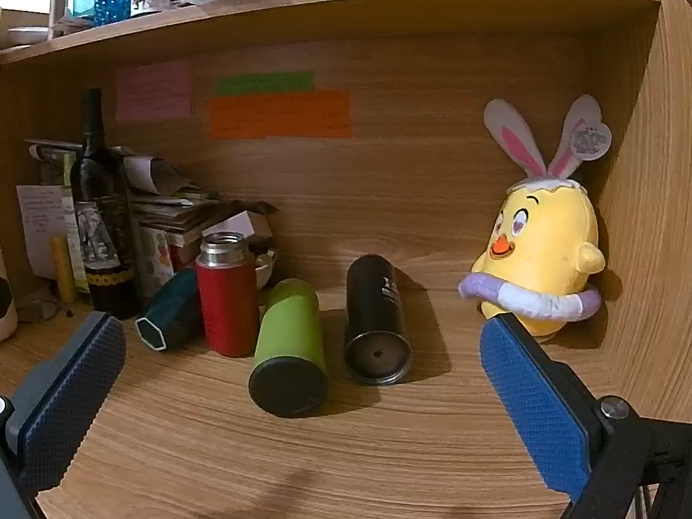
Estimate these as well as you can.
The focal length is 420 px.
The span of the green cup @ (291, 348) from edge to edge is 6.0 centimetres.
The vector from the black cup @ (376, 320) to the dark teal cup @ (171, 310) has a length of 21.6 centimetres.
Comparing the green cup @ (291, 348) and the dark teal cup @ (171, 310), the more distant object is the dark teal cup.
